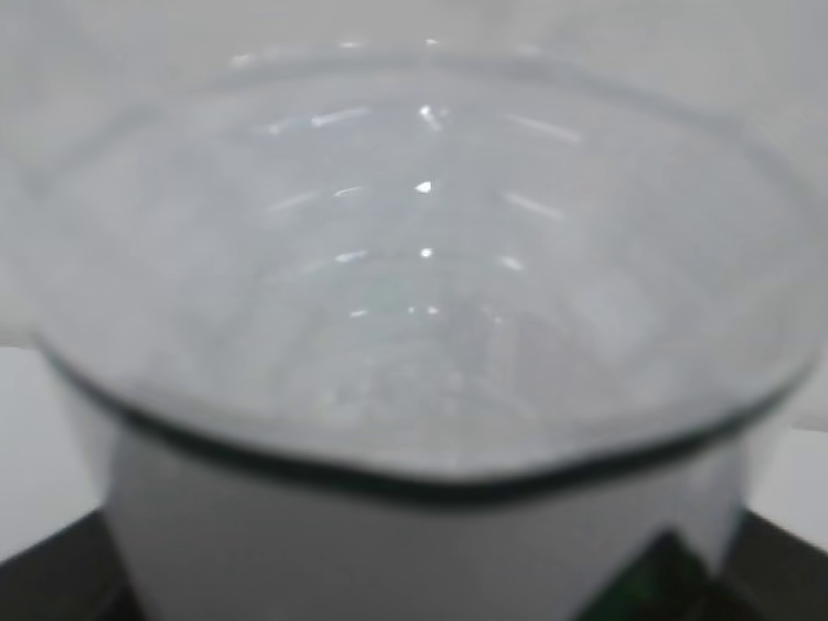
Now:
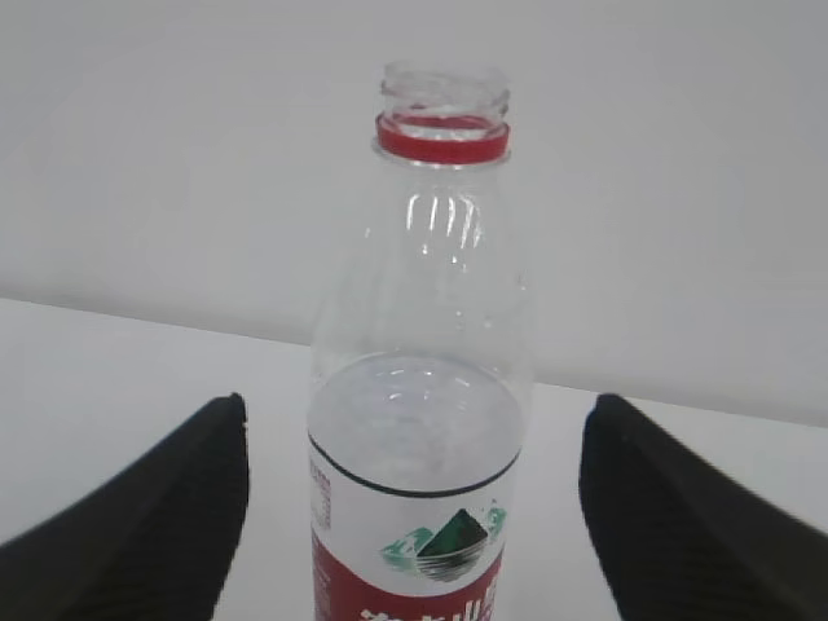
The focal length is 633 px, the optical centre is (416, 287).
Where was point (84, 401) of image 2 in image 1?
out of view
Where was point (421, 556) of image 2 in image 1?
out of view
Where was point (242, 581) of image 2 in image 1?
out of view
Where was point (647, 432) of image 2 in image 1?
on the gripper
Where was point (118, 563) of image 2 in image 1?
on the gripper
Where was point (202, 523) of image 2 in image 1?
on the gripper
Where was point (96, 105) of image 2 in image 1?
out of view
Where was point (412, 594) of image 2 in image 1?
out of view
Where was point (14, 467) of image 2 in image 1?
out of view
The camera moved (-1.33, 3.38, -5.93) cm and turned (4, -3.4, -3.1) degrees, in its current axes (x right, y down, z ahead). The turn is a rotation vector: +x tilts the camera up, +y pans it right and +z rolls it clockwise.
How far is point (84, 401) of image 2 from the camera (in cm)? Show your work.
In image 1: out of view, so can't triangulate
Depth by eye ≈ 38.6 cm
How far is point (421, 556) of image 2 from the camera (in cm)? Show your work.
In image 1: out of view, so can't triangulate
Depth by eye ≈ 17.5 cm
